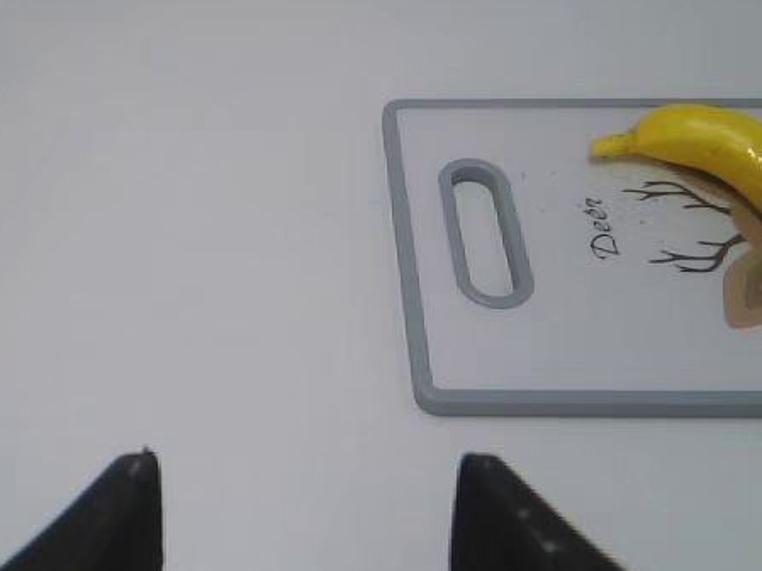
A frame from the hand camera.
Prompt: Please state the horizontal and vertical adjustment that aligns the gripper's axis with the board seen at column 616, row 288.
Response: 6.5in to the right; 2.9in down

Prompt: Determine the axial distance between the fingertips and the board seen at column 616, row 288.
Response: ~12.0in

